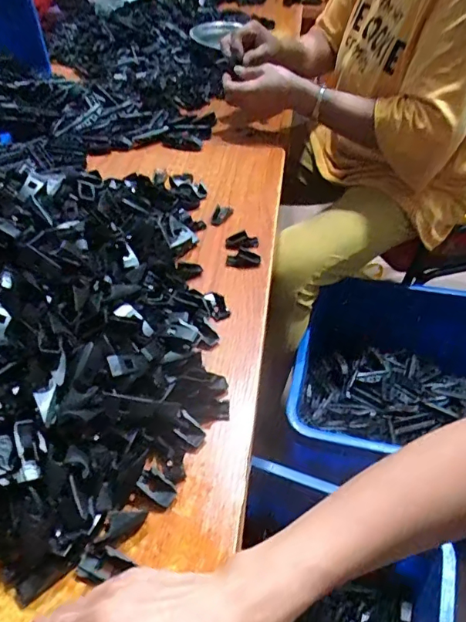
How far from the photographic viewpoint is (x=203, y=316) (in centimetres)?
49.9

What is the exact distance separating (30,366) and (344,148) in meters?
0.784

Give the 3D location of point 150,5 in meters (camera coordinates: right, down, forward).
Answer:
(-0.221, -0.813, 1.284)

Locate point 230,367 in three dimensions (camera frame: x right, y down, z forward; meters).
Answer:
(-0.003, 0.054, 0.456)

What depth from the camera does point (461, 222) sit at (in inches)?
39.91

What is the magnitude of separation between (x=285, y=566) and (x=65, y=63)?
4.371ft

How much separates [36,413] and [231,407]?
0.158 meters

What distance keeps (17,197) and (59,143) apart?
331mm

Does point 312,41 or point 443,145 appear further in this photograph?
point 312,41

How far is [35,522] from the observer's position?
0.328 metres

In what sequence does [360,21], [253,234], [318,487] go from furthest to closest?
1. [360,21]
2. [318,487]
3. [253,234]

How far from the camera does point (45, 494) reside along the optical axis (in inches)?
13.25

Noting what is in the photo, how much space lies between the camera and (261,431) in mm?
808

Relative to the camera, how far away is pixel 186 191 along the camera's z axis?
0.687 meters

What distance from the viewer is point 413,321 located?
1.045 meters

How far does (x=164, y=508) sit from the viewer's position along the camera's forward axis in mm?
358

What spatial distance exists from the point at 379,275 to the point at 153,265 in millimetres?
1074

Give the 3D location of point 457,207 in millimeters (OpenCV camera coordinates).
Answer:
(451, -207, 972)

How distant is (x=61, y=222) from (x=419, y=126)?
1.853ft

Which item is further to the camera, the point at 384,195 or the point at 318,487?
the point at 384,195

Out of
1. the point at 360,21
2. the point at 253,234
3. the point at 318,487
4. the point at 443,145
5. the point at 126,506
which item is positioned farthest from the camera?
the point at 360,21

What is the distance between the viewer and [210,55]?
45.30 inches

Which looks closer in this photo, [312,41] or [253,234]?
[253,234]
